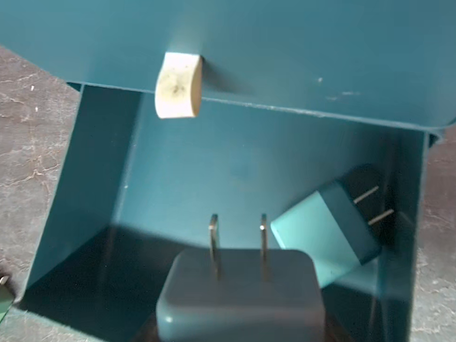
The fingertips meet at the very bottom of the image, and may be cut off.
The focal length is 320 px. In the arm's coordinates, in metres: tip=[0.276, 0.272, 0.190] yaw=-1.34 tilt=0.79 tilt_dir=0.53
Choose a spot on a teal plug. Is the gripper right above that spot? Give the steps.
Teal plug: pixel (239, 300)
Going straight down, the gripper lands at: (240, 332)
Gap right in the image ≈ 0.007 m
Gap up in the image ≈ 0.012 m
Image right, in the arm's axes = (cos(yaw), sin(yaw)) = (cos(-1.34), sin(-1.34)) = (0.229, -0.973)
Image up, in the arm's axes = (-sin(yaw), cos(yaw)) = (0.973, 0.229)
Move = gap right · image right + gap up · image up = 0.007 · (0.229, -0.973) + 0.012 · (0.973, 0.229) = (0.013, -0.004) m
New position = tip + move = (0.276, 0.272) + (0.013, -0.004) = (0.289, 0.268) m
Distance to move = √(0.013² + (-0.004)²) = 0.014 m
Lined up (within 0.02 m)? 0.014 < 0.02, so yes
